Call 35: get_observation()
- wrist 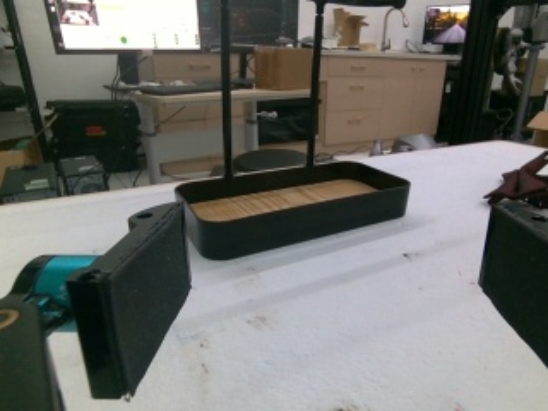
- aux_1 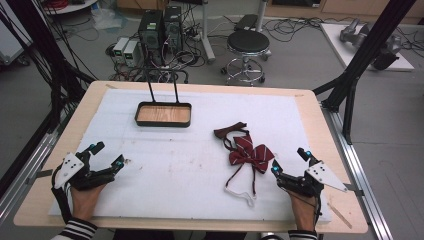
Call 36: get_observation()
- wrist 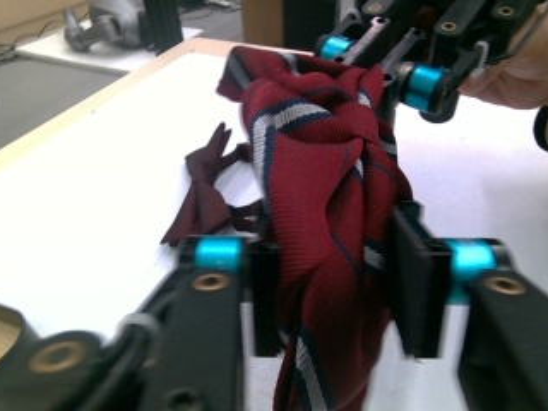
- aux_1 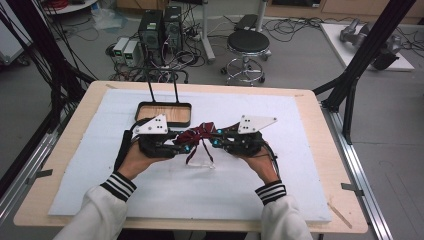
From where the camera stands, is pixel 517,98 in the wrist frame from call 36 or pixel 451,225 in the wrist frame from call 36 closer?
pixel 517,98 in the wrist frame from call 36

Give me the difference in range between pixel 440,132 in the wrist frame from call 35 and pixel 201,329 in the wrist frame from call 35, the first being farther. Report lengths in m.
3.4

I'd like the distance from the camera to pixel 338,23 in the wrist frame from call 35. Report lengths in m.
3.1

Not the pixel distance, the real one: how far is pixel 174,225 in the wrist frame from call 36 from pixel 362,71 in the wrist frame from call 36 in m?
0.2

